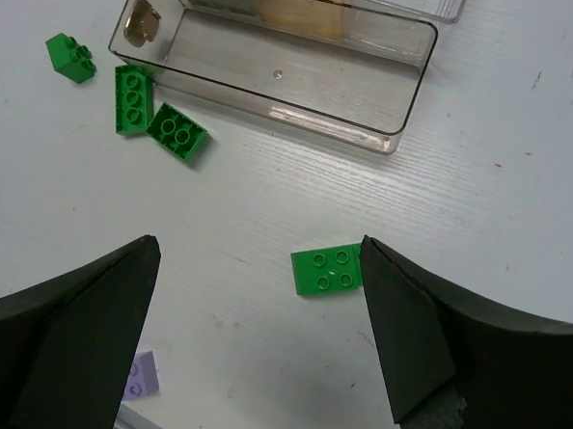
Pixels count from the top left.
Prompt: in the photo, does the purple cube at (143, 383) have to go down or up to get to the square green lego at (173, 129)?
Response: up

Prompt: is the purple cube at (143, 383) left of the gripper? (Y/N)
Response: Y

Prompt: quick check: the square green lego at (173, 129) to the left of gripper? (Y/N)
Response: Y

